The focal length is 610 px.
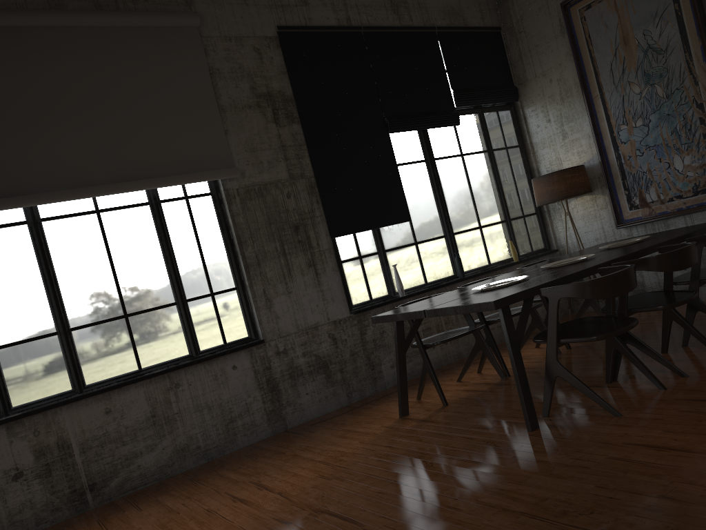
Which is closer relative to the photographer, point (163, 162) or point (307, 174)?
point (163, 162)

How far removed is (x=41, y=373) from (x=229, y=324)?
182cm

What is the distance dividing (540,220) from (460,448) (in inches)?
217

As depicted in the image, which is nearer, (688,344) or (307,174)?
(688,344)

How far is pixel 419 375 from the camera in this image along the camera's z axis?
754 centimetres

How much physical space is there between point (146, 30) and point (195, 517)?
468 centimetres

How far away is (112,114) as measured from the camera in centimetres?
590

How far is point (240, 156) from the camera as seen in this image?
6.60m

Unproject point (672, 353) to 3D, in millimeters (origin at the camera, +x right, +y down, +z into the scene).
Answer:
(2918, 629, 5580)

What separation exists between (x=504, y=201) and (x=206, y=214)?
4427 mm

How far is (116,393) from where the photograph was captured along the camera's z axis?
18.6 ft

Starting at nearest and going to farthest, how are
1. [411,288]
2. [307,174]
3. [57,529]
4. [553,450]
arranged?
[553,450], [57,529], [307,174], [411,288]

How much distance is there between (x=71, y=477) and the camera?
5.38 meters

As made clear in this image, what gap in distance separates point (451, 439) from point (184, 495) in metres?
2.28

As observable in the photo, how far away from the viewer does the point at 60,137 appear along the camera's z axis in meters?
5.63

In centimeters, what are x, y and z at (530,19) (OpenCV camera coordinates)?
(253, -377, 869)

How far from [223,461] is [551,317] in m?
3.39

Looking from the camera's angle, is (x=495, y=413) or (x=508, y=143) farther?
(x=508, y=143)

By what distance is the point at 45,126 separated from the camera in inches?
219

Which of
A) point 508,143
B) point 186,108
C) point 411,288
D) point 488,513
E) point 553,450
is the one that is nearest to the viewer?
point 488,513

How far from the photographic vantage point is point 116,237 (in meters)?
5.92

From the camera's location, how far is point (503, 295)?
15.2 feet

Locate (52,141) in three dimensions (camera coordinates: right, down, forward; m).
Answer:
(-2.75, -1.30, 5.58)
